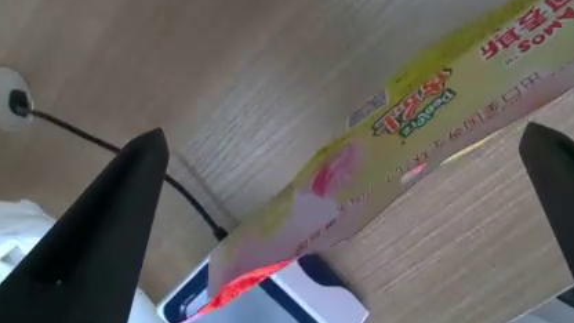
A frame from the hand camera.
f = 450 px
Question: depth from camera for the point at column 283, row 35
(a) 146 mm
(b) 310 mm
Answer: b

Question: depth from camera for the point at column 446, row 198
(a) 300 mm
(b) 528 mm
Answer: a

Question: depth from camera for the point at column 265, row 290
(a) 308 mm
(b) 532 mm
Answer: a

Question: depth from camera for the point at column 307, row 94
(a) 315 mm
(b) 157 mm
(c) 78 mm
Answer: a

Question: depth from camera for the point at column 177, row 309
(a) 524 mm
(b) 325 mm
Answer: b

